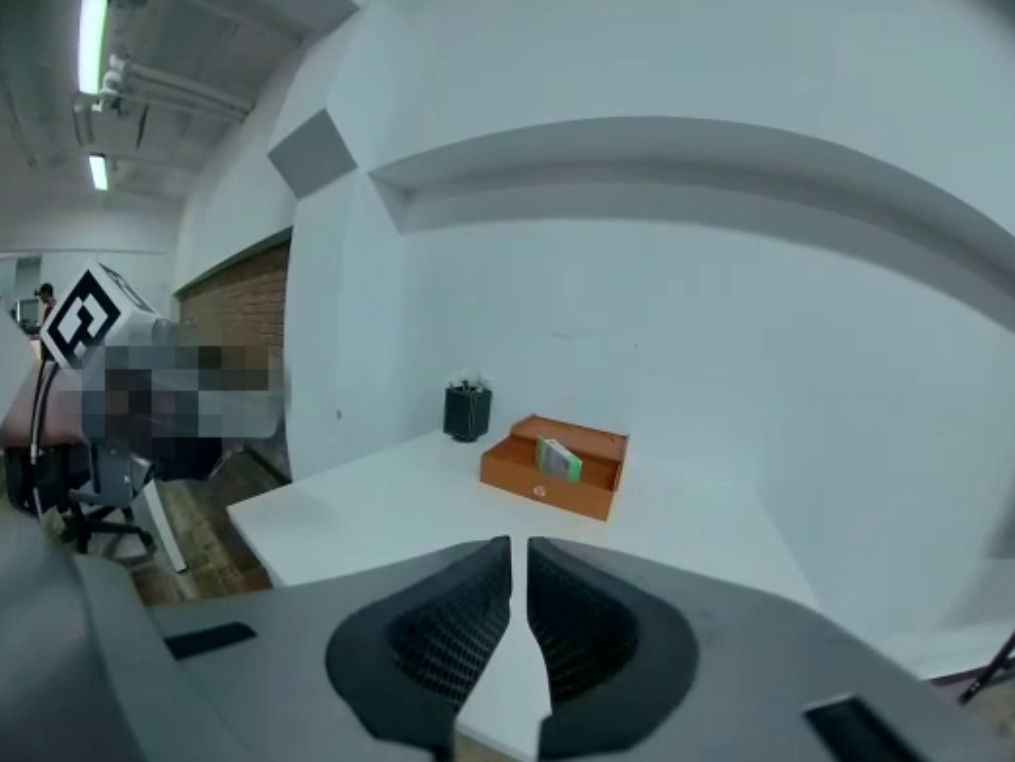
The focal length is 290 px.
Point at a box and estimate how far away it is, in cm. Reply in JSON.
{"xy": [506, 467], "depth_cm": 57.1}
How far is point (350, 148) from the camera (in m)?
0.71
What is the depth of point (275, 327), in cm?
147.8
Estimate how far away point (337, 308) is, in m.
0.85
